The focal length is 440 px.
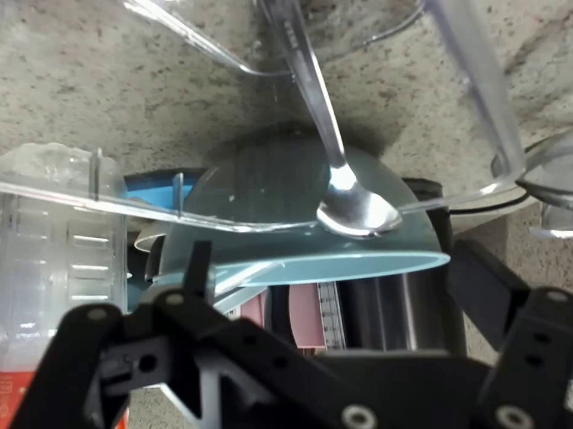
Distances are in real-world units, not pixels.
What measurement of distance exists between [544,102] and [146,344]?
0.302 m

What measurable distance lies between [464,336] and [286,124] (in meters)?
0.310

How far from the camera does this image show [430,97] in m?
0.278

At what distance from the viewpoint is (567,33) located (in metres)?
0.225

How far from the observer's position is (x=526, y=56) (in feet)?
0.795

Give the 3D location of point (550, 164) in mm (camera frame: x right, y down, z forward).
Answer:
(153, -29, 267)

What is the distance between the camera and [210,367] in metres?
0.092

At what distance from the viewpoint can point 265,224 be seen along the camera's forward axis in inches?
9.82

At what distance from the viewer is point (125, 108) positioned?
254mm

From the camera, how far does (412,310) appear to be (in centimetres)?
45.7

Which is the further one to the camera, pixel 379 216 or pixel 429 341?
pixel 429 341

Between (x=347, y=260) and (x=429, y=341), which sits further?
(x=429, y=341)

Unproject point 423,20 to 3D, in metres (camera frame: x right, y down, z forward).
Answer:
(0.061, -0.087, 0.202)

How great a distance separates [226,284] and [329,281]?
0.223 metres

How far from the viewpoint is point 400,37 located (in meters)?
0.213

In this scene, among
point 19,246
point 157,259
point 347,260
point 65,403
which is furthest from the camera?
point 157,259
